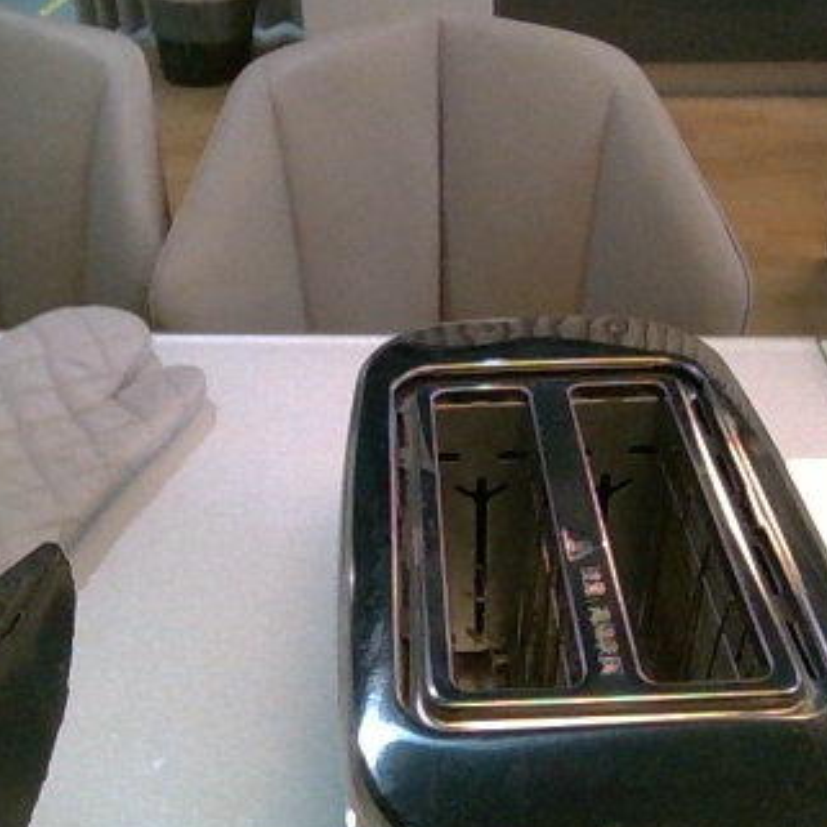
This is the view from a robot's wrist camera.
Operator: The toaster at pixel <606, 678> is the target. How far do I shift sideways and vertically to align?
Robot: 0.046 metres right and 0.150 metres down in the tool frame.
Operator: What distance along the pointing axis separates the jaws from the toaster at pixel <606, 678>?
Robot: Around 0.126 metres forward.
